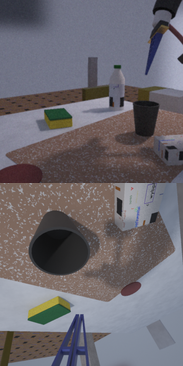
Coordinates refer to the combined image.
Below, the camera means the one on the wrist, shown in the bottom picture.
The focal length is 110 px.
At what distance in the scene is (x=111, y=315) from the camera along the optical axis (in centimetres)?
63.4

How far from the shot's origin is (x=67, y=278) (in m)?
0.31

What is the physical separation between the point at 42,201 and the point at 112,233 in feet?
0.47

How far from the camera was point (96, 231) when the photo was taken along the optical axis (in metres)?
0.23

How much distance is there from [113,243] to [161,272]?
0.30 m

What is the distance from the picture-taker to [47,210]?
186 mm

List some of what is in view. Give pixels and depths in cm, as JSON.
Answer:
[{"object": "cup", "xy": [58, 245], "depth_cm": 20.9}, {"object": "sponge", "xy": [49, 311], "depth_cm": 34.8}, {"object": "coaster", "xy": [130, 288], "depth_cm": 45.4}]

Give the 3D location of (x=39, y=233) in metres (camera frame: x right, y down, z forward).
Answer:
(-0.055, -0.044, 0.121)

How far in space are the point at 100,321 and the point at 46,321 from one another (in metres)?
0.36

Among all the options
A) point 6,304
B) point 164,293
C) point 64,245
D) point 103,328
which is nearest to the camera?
point 64,245

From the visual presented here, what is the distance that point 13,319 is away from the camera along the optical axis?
389 millimetres

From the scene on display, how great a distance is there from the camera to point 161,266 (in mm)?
405

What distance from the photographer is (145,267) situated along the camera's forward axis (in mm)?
376

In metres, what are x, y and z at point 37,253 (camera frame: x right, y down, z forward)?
(-0.074, -0.029, 0.157)

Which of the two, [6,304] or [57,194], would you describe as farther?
[6,304]

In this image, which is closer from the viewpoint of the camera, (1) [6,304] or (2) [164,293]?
(1) [6,304]

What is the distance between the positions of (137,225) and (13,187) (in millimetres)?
202

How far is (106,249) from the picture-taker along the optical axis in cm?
27.5
